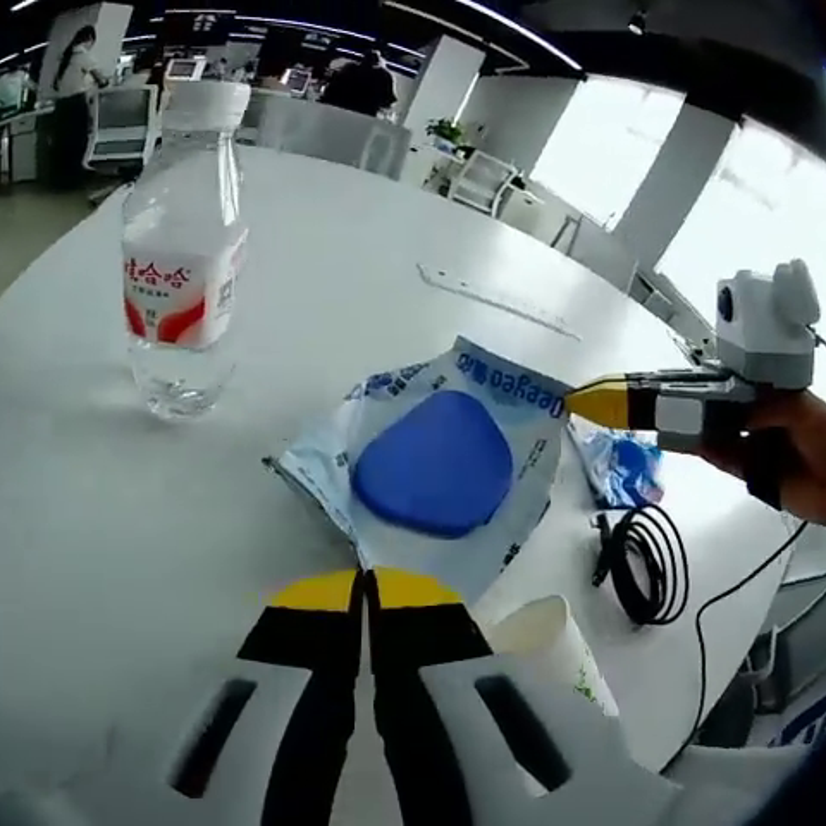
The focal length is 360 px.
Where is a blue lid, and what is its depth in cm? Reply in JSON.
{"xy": [436, 474], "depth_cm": 19.2}
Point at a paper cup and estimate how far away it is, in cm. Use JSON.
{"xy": [539, 632], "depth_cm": 12.6}
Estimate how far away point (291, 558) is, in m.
0.168
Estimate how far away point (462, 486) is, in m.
0.192
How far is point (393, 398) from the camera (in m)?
0.219
